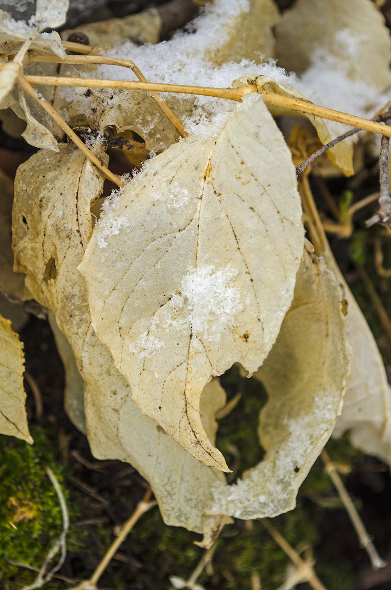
What would a ruler say the curled dry leaf at x=104, y=386 is, lengthwise?
7.8 cm.
What is the distance between the camera and the curled dry leaf at x=104, y=386?
10.4 cm.
